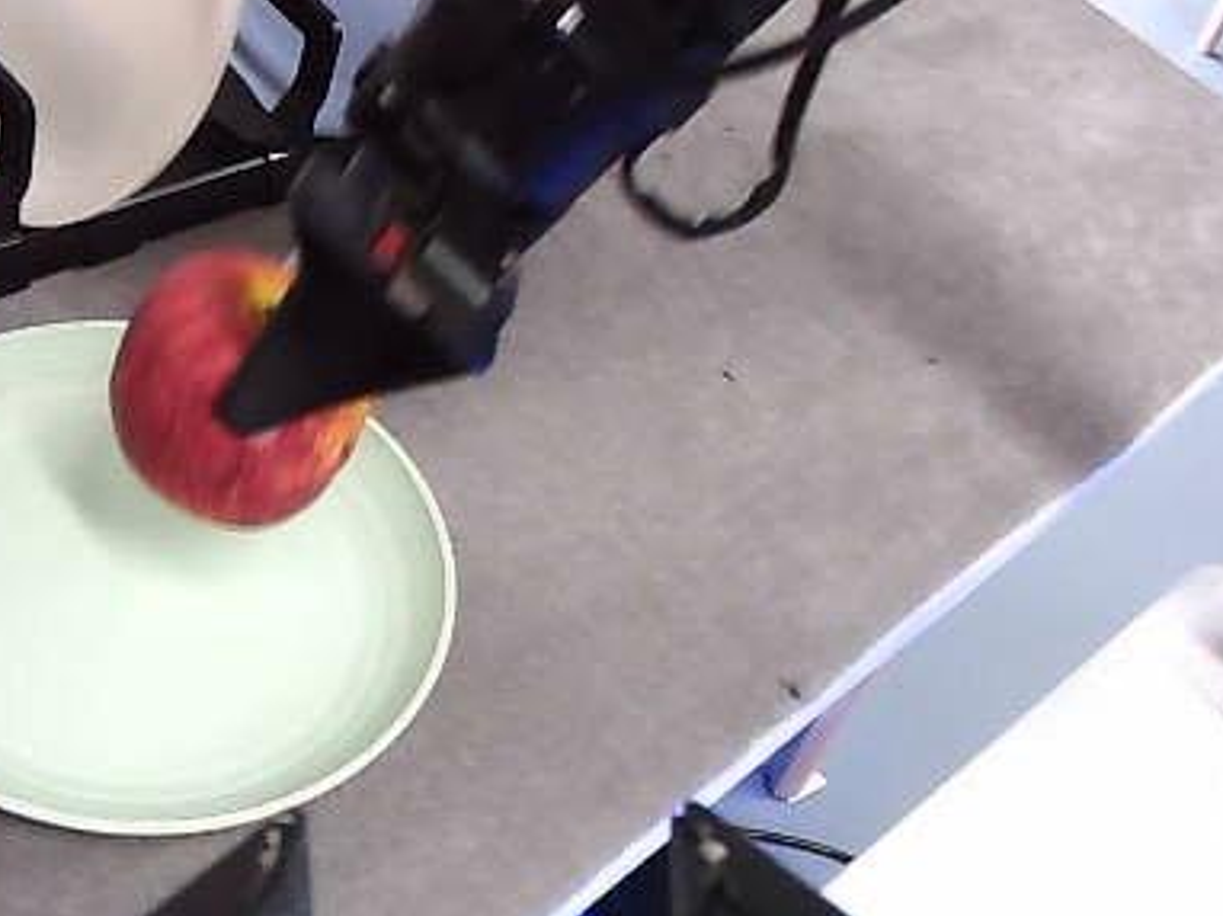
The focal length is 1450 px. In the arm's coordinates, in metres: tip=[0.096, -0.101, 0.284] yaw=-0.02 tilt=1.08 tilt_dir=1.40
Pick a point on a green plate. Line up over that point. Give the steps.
Green plate: pixel (56, 661)
Where the gripper would land: below the picture
Offset right in the picture ≈ -0.065 m
Offset up in the picture ≈ 0.201 m
Picture right, in the arm's axes = (cos(yaw), sin(yaw)) = (cos(-0.02), sin(-0.02)) = (1.000, -0.020)
Picture up, in the arm's axes = (-sin(yaw), cos(yaw)) = (0.020, 1.000)
Move = offset right × picture right + offset up × picture up = -0.065 × (1.000, -0.020) + 0.201 × (0.020, 1.000) = (-0.061, 0.202) m
Goal = tip + move = (0.096, -0.101) + (-0.061, 0.202) = (0.035, 0.101) m
Distance to move = √((-0.061)² + 0.202²) = 0.211 m
Lined up before the move (within 0.02 m)? 0.211 ≥ 0.02, so no
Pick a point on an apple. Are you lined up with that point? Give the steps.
Apple: pixel (177, 395)
Where the gripper would land: below the picture
Offset right in the picture ≈ -0.042 m
Offset up in the picture ≈ 0.240 m
Picture right, in the arm's axes = (cos(yaw), sin(yaw)) = (cos(-0.02), sin(-0.02)) = (1.000, -0.020)
Picture up, in the arm's axes = (-sin(yaw), cos(yaw)) = (0.020, 1.000)
Move = offset right × picture right + offset up × picture up = -0.042 × (1.000, -0.020) + 0.240 × (0.020, 1.000) = (-0.037, 0.241) m
Goal = tip + move = (0.096, -0.101) + (-0.037, 0.241) = (0.059, 0.140) m
Distance to move = √((-0.037)² + 0.241²) = 0.244 m
Lined up (within 0.02 m)? 0.244 ≥ 0.02, so no
